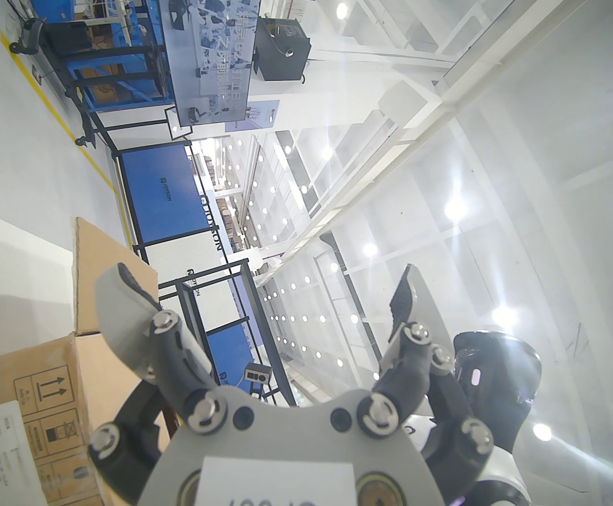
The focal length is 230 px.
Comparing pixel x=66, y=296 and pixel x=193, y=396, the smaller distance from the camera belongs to pixel x=193, y=396.
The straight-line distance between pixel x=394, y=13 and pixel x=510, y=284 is 4.88 m.
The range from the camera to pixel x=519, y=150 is 3.32 m.
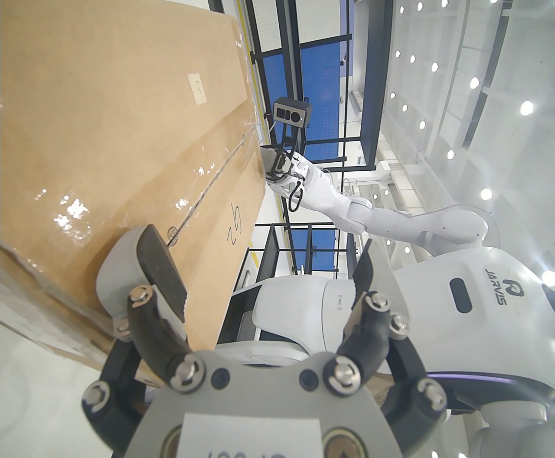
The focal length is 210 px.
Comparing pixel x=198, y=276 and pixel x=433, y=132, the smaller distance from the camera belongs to pixel x=198, y=276.
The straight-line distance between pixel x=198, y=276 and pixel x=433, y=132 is 6.12 m.
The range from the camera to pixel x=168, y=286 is 0.09 m.
